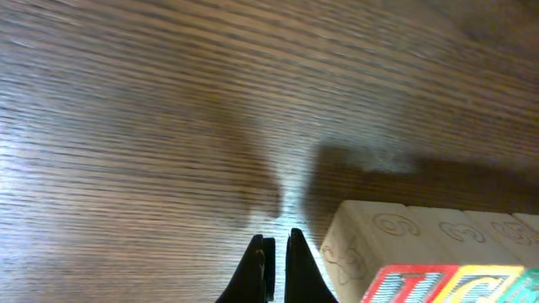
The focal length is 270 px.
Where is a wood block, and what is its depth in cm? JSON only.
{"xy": [376, 238], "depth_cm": 9.0}
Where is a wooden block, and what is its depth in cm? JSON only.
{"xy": [514, 235], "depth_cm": 11.2}
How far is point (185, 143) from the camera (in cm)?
8.3
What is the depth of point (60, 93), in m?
0.070
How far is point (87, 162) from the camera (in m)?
0.080
